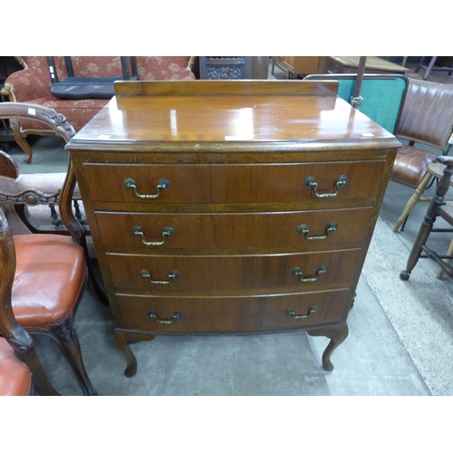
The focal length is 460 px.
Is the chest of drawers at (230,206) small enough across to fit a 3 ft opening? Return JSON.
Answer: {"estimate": true}
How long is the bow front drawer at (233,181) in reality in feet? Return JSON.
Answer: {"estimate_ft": 2.4}
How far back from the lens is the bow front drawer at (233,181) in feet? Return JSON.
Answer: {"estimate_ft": 3.8}
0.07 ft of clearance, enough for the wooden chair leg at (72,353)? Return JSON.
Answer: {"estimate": false}
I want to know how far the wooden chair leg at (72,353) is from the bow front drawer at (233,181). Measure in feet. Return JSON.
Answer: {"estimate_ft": 2.4}
